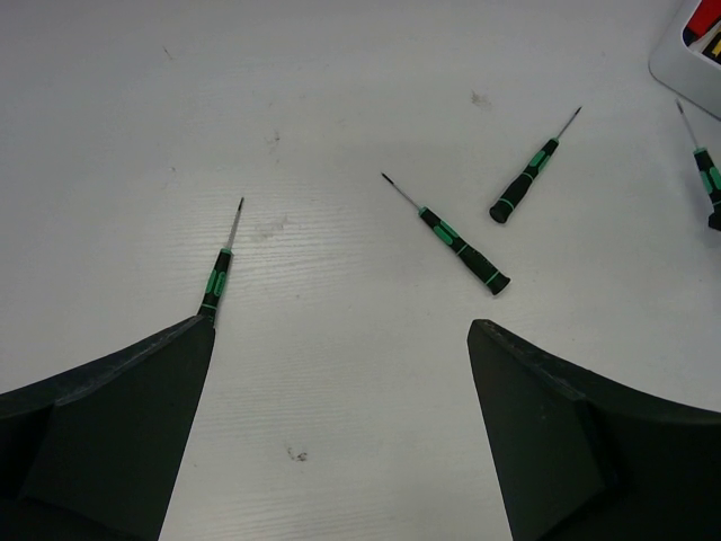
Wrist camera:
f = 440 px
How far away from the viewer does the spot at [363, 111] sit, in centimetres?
Around 40.1 centimetres.
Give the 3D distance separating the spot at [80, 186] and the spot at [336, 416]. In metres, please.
Around 0.293 metres.
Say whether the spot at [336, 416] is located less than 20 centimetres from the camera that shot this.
no
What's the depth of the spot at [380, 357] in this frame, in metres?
I'd estimate 0.365 metres.
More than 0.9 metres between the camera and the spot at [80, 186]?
no
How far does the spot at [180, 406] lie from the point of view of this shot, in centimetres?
I'd estimate 12.4 centimetres.
